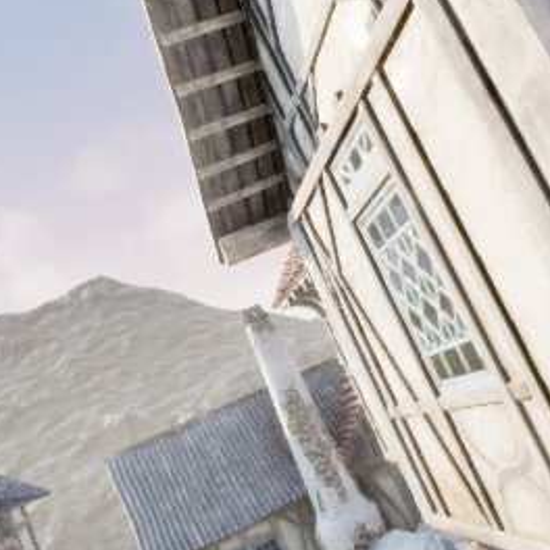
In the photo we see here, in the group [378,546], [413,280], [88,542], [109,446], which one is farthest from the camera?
[109,446]

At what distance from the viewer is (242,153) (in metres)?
6.33

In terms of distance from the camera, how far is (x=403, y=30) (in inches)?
130

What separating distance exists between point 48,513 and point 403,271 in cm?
5909

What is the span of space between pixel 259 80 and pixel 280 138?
570 millimetres

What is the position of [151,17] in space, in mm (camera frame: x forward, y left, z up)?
(5590, 1043, 2143)

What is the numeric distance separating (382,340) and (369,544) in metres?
12.8

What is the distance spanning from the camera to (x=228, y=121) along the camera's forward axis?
612cm

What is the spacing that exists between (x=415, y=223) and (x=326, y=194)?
140cm

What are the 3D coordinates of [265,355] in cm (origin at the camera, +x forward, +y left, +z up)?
(1763, 27, -215)

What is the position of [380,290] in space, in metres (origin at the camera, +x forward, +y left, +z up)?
(4.75, -0.74, -0.12)

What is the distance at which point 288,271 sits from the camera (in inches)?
416

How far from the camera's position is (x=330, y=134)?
14.7 feet

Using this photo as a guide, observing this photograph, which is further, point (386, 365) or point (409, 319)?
point (386, 365)

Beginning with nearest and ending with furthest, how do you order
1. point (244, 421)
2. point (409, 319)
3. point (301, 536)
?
point (409, 319)
point (301, 536)
point (244, 421)

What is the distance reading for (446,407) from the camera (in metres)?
4.46

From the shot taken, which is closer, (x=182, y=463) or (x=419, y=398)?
(x=419, y=398)

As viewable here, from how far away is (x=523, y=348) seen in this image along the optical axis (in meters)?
3.33

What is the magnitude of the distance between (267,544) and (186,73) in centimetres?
1442

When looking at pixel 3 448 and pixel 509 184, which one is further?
pixel 3 448

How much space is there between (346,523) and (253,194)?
12213 mm

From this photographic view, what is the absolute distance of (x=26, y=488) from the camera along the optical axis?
15.4 metres

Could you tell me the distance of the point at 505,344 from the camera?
351 cm
